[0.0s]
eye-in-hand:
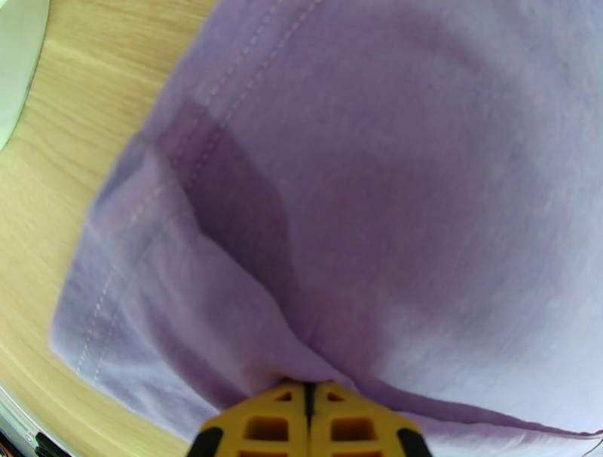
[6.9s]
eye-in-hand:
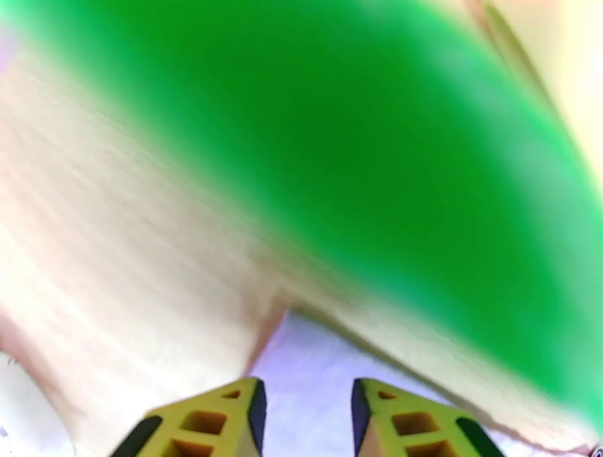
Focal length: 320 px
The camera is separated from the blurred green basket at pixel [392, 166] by 109 millimetres.
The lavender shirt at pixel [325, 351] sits 112 millimetres from the camera.
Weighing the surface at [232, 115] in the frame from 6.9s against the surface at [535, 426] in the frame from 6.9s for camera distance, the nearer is the surface at [232, 115] in the frame from 6.9s.
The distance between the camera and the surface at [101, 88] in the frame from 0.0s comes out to 68 millimetres.
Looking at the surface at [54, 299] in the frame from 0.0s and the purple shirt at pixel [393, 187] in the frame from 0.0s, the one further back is the surface at [54, 299] in the frame from 0.0s.
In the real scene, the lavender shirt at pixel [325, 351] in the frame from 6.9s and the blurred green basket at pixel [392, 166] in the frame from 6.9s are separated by 72 millimetres, point to point.
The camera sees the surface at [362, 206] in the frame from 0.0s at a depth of 74 millimetres.
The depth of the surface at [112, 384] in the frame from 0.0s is 101 millimetres.
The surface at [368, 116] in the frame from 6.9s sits 107 millimetres from the camera.
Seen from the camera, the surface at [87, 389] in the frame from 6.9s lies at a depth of 107 millimetres.
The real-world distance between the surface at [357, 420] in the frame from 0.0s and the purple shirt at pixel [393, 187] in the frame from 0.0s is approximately 59 millimetres.
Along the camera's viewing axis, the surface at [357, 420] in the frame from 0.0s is 69 millimetres out.
